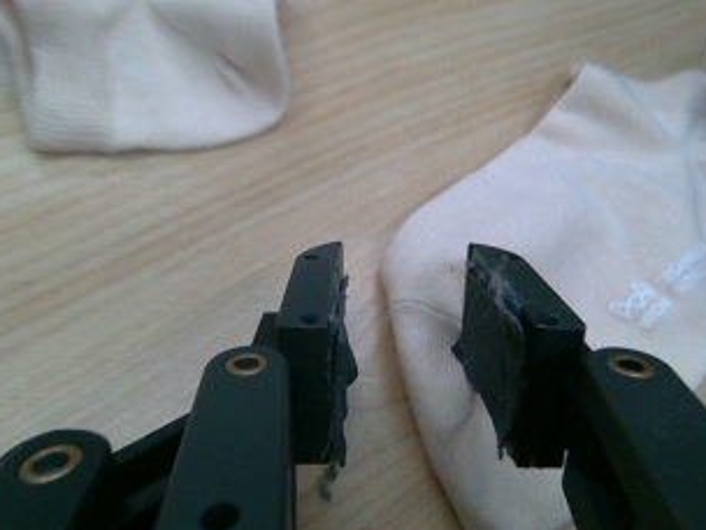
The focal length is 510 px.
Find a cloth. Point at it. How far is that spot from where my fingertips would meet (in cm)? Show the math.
Where the fingertips would meet: at (398, 312), depth ≈ 11.4 cm
Cloth: at (154, 75), depth ≈ 14.0 cm
Ahead = object depth - fingertip depth = 14.0 - 11.4 = 2.6 cm
Right of the fingertips ≈ -6.6 cm
Down from the fingertips ≈ -6.4 cm
Distance = √(ahead² + right² + down²) = √(2.6² + (-6.6)² + (-6.4)²) = 9.6 cm
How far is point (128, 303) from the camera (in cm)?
11.2
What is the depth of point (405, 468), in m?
0.104
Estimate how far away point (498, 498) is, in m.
0.098
